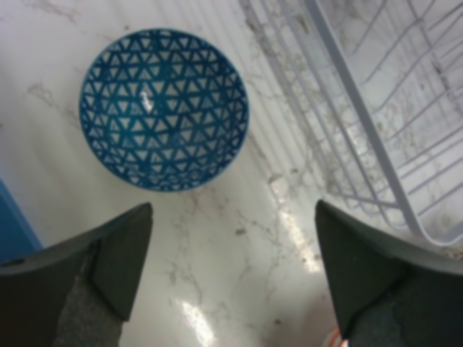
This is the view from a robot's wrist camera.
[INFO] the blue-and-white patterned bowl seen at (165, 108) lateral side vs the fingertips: left
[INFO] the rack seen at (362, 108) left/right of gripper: right
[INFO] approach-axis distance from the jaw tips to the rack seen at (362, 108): 2.3 inches
